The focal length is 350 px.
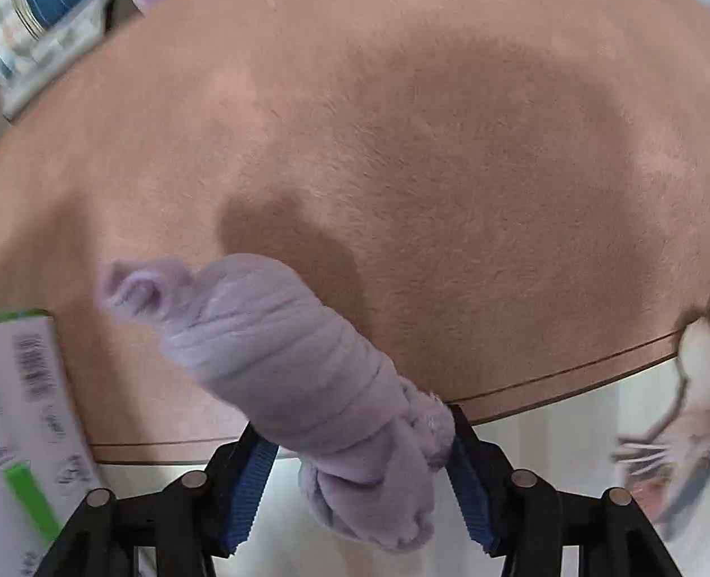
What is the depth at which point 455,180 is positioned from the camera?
13.5cm

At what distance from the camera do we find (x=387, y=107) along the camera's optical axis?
0.436 feet

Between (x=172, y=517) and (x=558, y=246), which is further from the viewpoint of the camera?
(x=558, y=246)

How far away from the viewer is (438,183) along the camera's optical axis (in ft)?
0.441

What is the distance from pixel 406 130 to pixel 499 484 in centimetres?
13.3

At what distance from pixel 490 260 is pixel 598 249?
0.059 metres

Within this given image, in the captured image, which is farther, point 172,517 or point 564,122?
point 564,122

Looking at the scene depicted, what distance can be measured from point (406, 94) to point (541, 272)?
0.315ft

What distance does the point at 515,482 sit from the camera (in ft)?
0.228

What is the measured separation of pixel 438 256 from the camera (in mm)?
130

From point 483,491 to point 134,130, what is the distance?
0.212 meters

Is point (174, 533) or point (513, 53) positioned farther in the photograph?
point (513, 53)

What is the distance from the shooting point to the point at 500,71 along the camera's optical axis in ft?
0.428

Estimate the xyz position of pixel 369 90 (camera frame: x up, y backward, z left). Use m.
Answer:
(0.086, -0.132, -0.006)

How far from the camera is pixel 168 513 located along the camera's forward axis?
0.058m

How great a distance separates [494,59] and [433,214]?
90 mm

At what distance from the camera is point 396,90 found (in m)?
0.133

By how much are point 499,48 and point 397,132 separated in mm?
75

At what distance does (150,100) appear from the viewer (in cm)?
14.0

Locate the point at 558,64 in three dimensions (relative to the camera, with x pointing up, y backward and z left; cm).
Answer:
(11.8, -12.6, -10.3)

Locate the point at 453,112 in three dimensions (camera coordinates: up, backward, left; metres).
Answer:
(0.078, -0.133, -0.043)
